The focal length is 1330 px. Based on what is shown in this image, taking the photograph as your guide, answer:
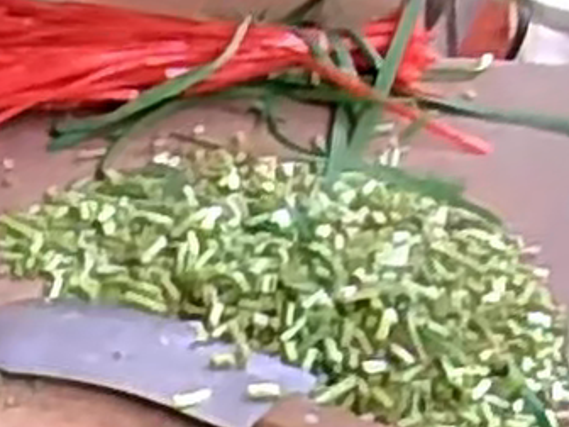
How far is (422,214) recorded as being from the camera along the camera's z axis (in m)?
0.711

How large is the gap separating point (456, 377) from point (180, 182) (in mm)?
203

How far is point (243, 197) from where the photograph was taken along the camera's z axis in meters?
0.711

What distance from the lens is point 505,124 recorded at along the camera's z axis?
0.778 m

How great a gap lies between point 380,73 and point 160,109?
0.434 feet

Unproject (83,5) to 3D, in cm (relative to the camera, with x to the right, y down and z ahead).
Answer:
(-12.6, -13.1, 83.1)

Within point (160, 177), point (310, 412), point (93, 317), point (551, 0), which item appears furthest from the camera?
point (551, 0)

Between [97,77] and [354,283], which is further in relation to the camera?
[97,77]

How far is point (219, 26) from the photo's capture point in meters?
0.816

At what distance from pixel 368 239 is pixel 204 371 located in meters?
0.120

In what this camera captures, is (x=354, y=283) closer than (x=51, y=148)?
Yes

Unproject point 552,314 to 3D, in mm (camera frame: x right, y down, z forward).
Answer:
(132, 50, 667)

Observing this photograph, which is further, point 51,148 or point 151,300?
point 51,148

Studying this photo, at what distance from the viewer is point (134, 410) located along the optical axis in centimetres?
61.8

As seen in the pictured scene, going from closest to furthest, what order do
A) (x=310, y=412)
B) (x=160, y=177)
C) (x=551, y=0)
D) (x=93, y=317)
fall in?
(x=310, y=412) → (x=93, y=317) → (x=160, y=177) → (x=551, y=0)

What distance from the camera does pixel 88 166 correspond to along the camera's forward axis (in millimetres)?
764

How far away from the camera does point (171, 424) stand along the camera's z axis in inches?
24.10

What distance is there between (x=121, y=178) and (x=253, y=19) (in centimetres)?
15.4

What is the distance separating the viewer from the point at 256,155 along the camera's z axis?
75.9cm

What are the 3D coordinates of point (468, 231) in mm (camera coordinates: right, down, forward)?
(96, 9, 708)

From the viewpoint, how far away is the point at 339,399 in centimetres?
62.2

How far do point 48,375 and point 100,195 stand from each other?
0.427ft

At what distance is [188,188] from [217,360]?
0.404ft
